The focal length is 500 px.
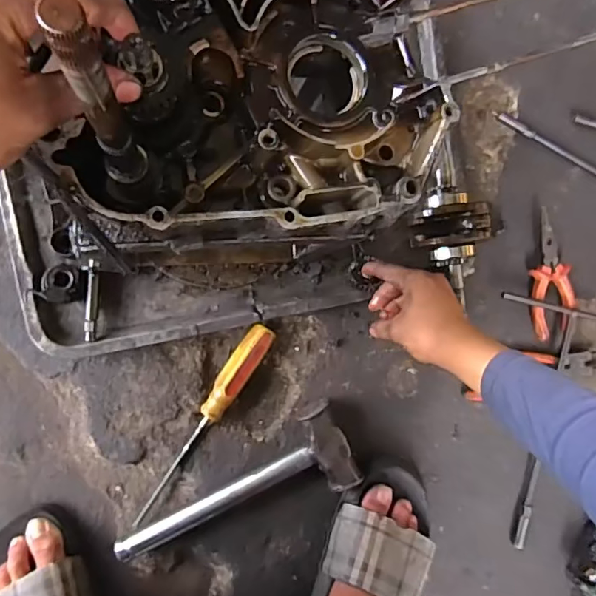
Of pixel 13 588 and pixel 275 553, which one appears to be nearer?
pixel 13 588

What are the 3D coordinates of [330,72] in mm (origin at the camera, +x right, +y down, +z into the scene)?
(25, -173, 381)

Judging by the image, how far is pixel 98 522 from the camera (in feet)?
1.79

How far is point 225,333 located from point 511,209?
0.38 meters

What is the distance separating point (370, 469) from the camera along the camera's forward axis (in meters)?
0.56

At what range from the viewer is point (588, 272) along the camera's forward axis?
630 mm

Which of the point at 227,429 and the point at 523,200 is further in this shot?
the point at 523,200

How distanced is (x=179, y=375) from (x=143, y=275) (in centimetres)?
11.5

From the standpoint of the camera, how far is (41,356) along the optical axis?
1.696 ft

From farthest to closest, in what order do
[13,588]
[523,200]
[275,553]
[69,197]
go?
[523,200], [275,553], [13,588], [69,197]

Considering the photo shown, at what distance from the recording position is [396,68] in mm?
340

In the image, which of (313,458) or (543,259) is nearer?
(313,458)

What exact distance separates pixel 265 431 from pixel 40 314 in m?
0.27

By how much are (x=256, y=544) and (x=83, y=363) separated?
0.27m

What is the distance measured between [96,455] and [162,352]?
13.2 centimetres

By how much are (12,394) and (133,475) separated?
0.15m

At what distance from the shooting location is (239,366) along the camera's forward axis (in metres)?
0.54

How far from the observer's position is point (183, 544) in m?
0.55

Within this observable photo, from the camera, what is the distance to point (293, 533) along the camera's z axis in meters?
0.56

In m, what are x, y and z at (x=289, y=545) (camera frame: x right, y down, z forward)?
(-0.010, 0.280, 0.561)

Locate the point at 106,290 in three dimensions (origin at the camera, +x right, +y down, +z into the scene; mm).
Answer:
(-201, -7, 522)

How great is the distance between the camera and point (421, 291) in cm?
46.6

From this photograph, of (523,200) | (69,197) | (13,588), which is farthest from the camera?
(523,200)
